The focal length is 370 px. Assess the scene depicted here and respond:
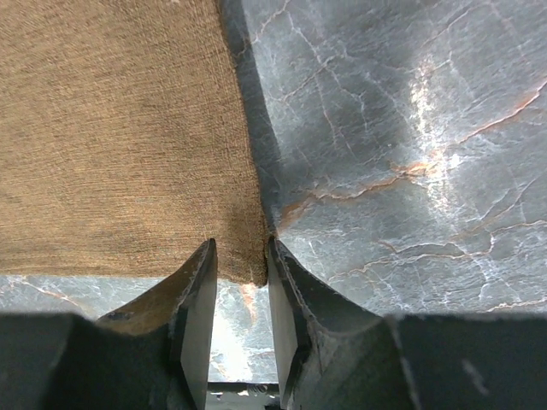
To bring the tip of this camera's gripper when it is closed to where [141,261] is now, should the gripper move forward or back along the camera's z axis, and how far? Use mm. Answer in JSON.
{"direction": "forward", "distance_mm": 30}

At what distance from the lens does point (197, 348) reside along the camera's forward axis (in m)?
0.087

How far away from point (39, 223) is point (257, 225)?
0.124m

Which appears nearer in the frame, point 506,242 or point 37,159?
point 506,242

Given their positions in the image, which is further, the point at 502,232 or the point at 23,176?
the point at 23,176

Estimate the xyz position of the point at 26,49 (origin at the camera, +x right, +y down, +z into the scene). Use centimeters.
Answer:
(-9.8, -6.2, 13.9)

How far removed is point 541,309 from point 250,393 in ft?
0.523

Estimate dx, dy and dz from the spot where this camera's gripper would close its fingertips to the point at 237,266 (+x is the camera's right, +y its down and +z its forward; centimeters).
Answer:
(-0.4, 1.0, 1.7)

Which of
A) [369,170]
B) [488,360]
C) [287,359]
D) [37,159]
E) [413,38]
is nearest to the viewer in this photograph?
[488,360]

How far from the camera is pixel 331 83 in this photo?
12.7cm

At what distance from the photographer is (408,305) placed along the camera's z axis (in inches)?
6.54

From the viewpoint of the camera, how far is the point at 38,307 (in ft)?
0.777

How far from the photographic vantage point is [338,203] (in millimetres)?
149

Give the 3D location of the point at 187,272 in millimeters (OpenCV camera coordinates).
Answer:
(-25, 20, 105)

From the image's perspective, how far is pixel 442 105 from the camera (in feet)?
0.404

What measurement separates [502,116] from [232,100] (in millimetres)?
88

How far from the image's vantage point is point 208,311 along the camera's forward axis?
0.373ft

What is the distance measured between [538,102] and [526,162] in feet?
0.064

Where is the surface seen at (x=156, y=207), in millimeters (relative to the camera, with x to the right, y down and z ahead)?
(-53, 1, 163)

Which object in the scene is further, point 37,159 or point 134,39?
point 37,159

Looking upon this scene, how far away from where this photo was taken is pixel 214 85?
12.9 centimetres

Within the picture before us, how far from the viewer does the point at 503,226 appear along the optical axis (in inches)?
5.46

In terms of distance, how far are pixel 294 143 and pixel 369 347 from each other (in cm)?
10.8

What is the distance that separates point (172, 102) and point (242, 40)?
3.4 centimetres

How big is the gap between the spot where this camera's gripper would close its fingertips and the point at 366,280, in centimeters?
5.7

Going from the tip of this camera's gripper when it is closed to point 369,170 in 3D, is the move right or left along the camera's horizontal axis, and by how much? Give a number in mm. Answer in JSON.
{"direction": "right", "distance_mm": 48}

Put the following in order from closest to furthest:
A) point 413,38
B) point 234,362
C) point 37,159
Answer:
point 413,38 → point 37,159 → point 234,362
